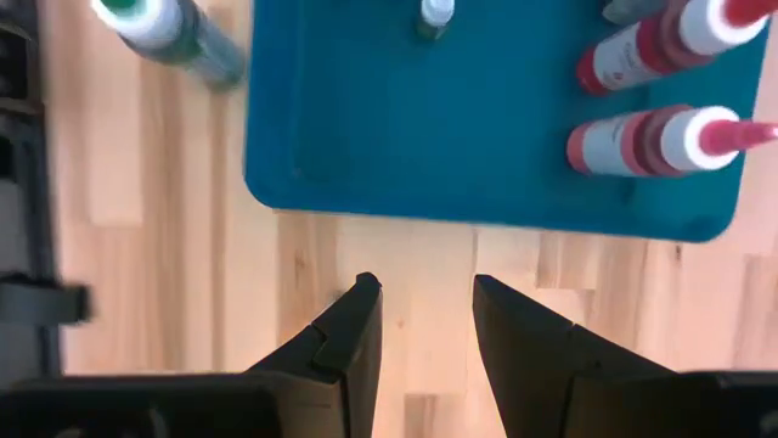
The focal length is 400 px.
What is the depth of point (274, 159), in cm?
21.4
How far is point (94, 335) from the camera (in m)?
0.26
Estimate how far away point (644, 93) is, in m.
0.26
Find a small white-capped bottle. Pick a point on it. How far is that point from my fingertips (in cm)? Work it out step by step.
Where the fingertips would meet: at (429, 288), depth ≈ 10.9 cm
Small white-capped bottle: at (433, 18), depth ≈ 21.7 cm
Forward = object depth - fingertip depth = 21.7 - 10.9 = 10.8 cm
Right of the fingertips ≈ 1.3 cm
Down from the fingertips ≈ -13.1 cm
Total distance = √(forward² + right² + down²) = √(10.8² + 1.3² + (-13.1)²) = 17.0 cm
